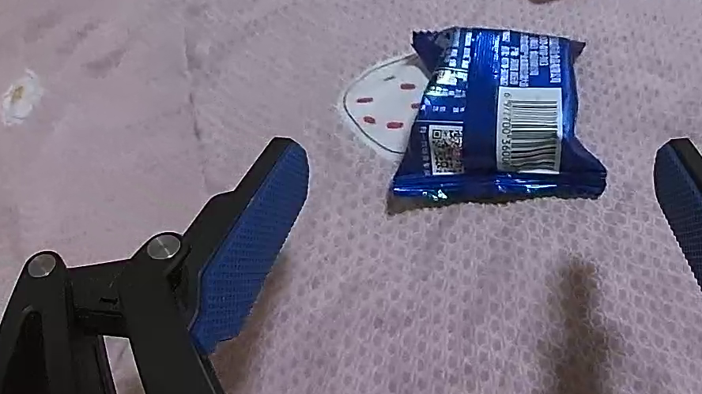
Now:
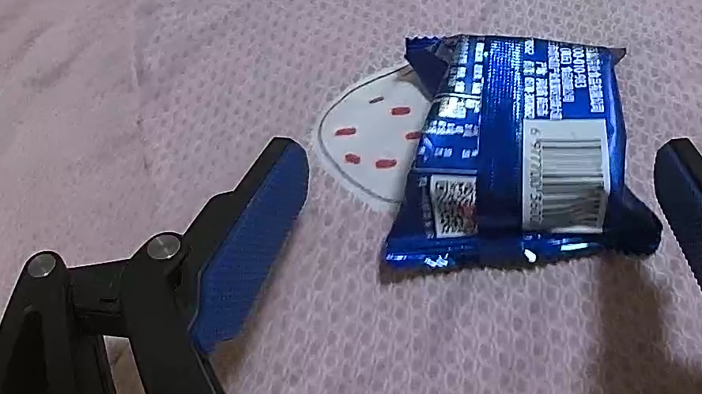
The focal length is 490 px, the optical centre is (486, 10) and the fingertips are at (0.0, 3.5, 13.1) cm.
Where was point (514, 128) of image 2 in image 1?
[492, 93]
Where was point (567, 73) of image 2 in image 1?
[534, 55]
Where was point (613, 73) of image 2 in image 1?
[571, 59]
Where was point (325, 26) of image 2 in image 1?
[347, 24]
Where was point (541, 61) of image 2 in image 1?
[514, 46]
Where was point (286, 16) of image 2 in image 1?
[316, 16]
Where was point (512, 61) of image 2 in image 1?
[493, 46]
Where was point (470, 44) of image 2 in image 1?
[462, 34]
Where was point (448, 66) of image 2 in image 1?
[444, 49]
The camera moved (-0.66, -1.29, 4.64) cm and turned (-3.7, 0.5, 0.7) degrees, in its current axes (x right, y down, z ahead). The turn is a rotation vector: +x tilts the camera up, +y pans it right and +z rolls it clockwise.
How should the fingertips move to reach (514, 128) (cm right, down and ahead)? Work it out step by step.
In image 1: (492, 93)
Lens distortion: small
Without the rotation = (492, 93) rotated by (3.7, -0.5, -0.7) degrees = (489, 61)
Parallax in y = 61 − 128 = -67 px
Pixels from centre = 61 − 10 = 51 px
Depth = (focal length × move down − pixels from centre × move ahead) / parallax = (490 × (-1.29) − 51 × 4.64) / (-67) = (-632.1 − 236.64) / (-67) = -868.74 / (-67) = 13.0 cm
Right of the camera = (x − centre x) × depth / focal length = (514 − 486) × 13.0 / 490 = 0.7 cm
Down from the camera = (y − centre y) × depth / focal length = (128 − 10) × 13.0 / 490 = 3.1 cm
From the fingertips = (right, down, depth) − fingertips = (0.7, 3.1, 13.0) − (0.0, 3.5, 13.1) = (0.7, -0.4, -0.1) cm
If I closed now, would that point be between the fingertips? yes
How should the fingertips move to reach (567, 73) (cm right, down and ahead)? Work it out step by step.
In image 1: (534, 55)
Lens distortion: small
Without the rotation = (534, 55) rotated by (3.7, -0.5, -0.7) degrees = (530, 23)
Parallax in y = 23 − 73 = -50 px
Pixels from centre = 23 − 10 = 13 px
Depth = (focal length × move down − pixels from centre × move ahead) / parallax = (490 × (-1.29) − 13 × 4.64) / (-50) = (-632.1 − 60.32) / (-50) = -692.42 / (-50) = 13.8 cm
Right of the camera = (x − centre x) × depth / focal length = (567 − 486) × 13.8 / 490 = 2.3 cm
Down from the camera = (y − centre y) × depth / focal length = (73 − 10) × 13.8 / 490 = 1.8 cm
From the fingertips = (right, down, depth) − fingertips = (2.3, 1.8, 13.8) − (0.0, 3.5, 13.1) = (2.3, -1.7, 0.7) cm
If I closed now, would that point be between the fingertips? maybe
